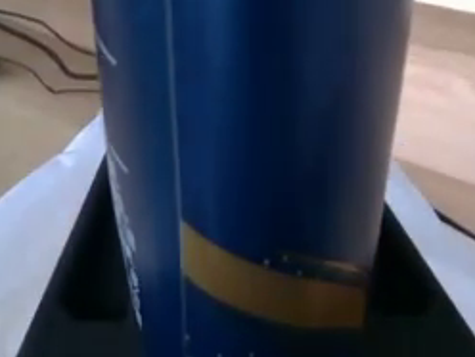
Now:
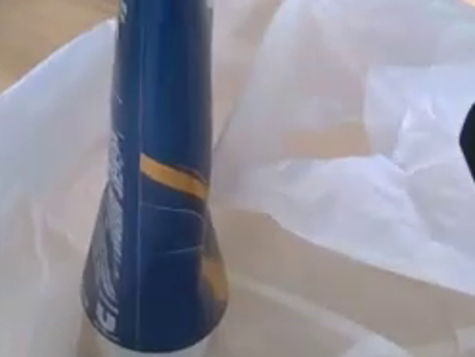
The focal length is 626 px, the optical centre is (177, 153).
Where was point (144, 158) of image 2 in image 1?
moved
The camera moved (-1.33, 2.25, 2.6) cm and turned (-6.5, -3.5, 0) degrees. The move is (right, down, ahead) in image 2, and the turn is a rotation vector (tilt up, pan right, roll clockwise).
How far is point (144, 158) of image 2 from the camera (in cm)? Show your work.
Same point in image 1: it moved, so can't triangulate
Estimated depth ≈ 16.9 cm
